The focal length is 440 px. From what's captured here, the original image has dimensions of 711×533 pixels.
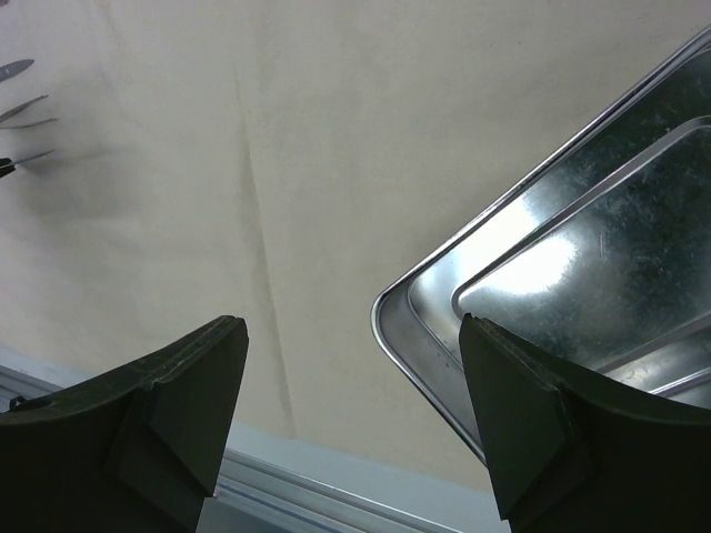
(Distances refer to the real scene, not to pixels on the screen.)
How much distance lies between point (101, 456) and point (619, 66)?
0.828ft

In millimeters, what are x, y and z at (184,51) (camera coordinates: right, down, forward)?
(-123, -156, 318)

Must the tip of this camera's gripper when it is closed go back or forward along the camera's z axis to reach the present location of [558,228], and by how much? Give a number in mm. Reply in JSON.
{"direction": "forward", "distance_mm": 96}

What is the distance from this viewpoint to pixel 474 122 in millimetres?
247

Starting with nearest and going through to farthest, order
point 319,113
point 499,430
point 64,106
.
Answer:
1. point 499,430
2. point 319,113
3. point 64,106

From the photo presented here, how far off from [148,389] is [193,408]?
0.021 meters

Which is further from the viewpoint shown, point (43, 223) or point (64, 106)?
point (43, 223)

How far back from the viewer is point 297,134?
11.81 inches

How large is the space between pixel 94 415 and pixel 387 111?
0.240 m

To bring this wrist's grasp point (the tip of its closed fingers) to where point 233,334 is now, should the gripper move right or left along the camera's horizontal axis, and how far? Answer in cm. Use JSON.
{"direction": "left", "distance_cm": 3.4}

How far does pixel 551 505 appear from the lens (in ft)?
0.262

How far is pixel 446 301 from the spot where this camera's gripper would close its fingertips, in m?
0.158

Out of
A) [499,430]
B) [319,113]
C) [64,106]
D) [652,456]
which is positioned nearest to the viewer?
[652,456]

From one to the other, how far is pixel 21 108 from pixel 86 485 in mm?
501

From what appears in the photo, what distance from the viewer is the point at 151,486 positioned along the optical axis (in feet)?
0.265

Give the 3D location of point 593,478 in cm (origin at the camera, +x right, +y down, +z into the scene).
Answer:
(3.7, 3.2, 6.6)

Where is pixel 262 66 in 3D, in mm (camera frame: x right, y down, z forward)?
(-61, -134, 293)

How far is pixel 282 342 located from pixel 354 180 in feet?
0.530

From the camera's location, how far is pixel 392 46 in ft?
0.827

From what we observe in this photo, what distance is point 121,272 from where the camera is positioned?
17.55 inches

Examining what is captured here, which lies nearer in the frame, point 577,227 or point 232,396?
point 232,396

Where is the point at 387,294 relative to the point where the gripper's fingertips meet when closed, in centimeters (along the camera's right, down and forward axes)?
(2.3, -0.1, 11.6)

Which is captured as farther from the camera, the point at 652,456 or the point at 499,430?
the point at 499,430

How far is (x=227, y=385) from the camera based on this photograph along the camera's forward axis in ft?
0.418

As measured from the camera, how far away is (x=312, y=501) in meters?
0.440

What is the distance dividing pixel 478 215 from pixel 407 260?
0.195 ft

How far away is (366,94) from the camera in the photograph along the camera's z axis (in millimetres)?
269
